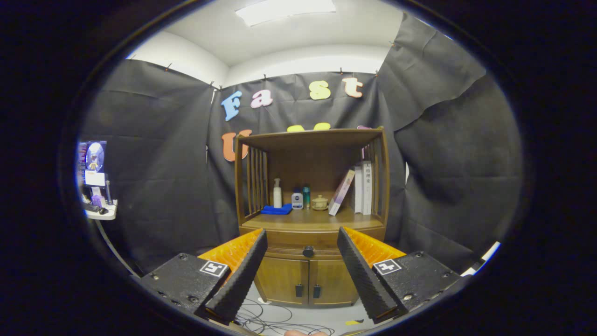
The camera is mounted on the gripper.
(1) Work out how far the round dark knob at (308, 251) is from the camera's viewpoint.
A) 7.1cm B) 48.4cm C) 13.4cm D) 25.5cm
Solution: B
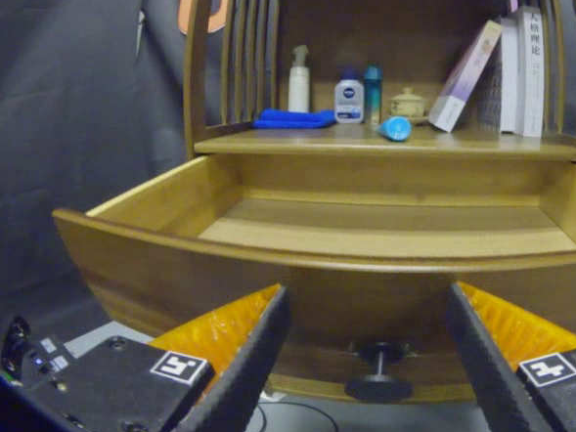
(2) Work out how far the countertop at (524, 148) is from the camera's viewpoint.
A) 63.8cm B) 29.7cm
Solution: B
